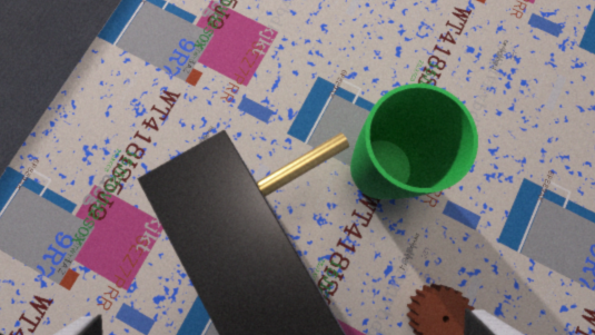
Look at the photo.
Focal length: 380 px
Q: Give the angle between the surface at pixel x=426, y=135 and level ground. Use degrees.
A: 86°
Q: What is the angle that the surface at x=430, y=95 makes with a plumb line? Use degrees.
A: 2°
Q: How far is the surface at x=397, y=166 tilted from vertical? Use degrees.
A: 90°
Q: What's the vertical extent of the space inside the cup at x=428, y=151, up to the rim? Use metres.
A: 0.104 m
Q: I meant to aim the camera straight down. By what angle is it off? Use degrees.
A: 11°
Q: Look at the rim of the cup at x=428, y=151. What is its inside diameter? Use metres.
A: 0.062 m
